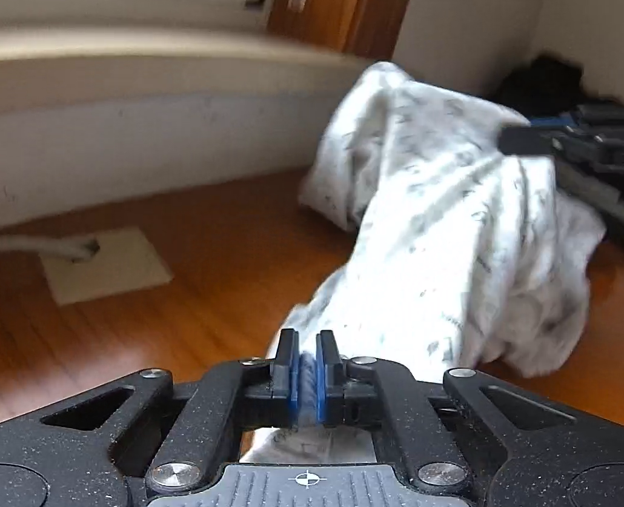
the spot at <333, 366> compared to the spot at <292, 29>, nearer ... the spot at <333, 366>
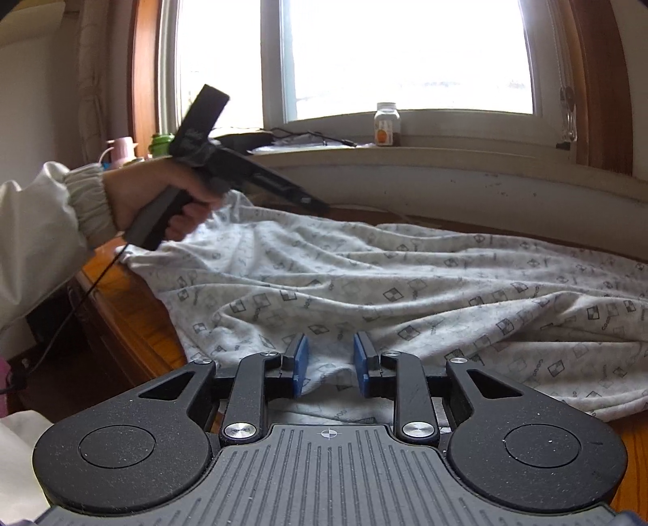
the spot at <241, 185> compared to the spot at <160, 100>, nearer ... the spot at <241, 185>
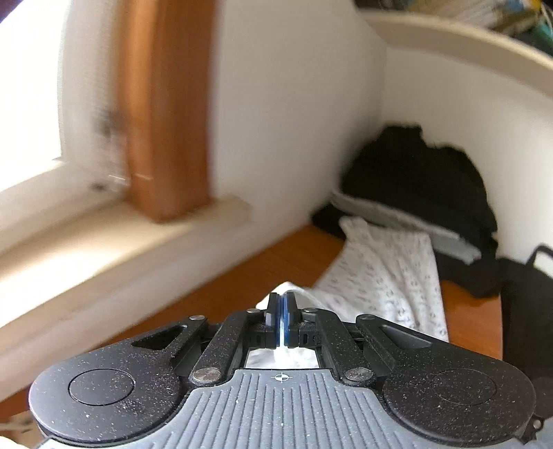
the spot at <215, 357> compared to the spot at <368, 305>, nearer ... the spot at <215, 357>
